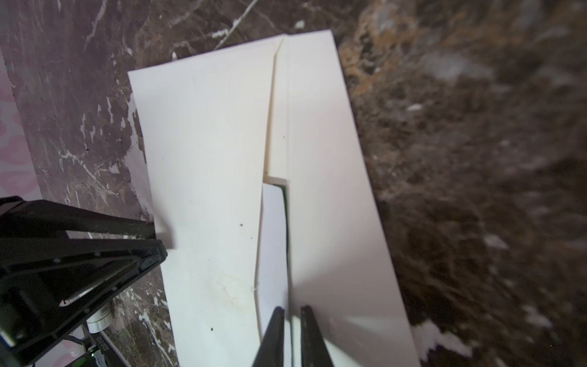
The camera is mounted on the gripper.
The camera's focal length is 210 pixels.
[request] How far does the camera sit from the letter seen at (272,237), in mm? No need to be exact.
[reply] 96
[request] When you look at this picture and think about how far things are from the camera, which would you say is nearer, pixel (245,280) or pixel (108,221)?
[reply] pixel (245,280)
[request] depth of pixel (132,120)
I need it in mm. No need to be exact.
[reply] 154
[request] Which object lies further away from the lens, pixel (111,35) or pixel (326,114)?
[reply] pixel (111,35)
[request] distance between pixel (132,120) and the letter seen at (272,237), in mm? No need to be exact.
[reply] 142
